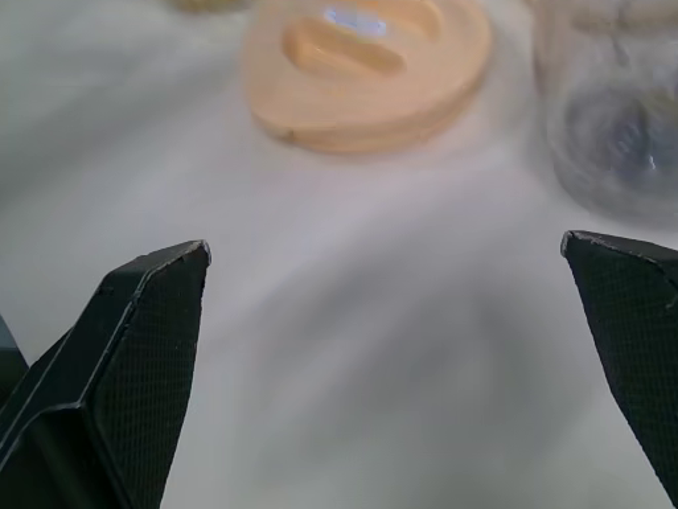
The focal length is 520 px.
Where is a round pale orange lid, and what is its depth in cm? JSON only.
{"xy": [366, 62], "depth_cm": 27.1}
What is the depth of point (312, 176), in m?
0.24
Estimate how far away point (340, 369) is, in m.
0.18
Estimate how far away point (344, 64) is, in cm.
27.5
